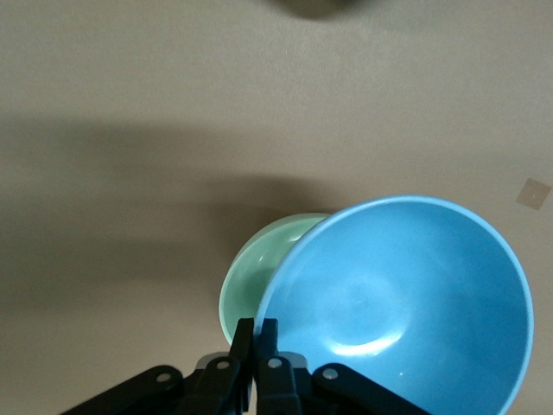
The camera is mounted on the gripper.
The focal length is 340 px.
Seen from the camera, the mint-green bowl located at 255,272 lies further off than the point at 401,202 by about 7.7 cm.
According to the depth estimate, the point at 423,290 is 18.0 cm from the camera.
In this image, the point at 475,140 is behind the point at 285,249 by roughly 4.6 cm.
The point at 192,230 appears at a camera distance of 26.3 cm.
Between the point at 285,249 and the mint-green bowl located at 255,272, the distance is 2.7 cm.
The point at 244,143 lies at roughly 24.9 cm from the camera.
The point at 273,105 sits 24.3 cm from the camera.
